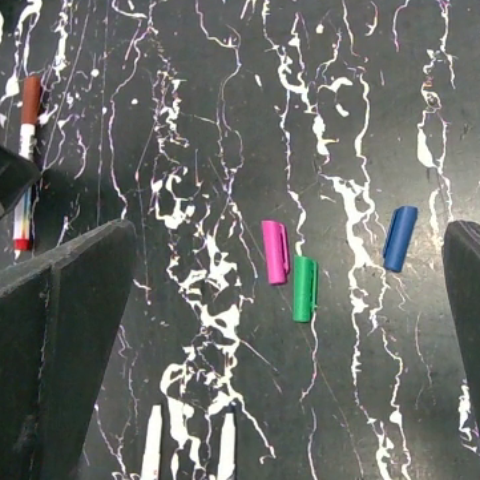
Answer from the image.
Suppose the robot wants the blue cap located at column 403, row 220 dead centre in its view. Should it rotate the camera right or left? Right
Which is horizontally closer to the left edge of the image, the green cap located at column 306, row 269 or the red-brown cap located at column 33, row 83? The red-brown cap
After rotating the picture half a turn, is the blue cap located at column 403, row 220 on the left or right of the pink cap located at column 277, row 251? Left
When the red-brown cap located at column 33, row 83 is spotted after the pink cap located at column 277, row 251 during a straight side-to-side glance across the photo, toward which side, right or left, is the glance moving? Left
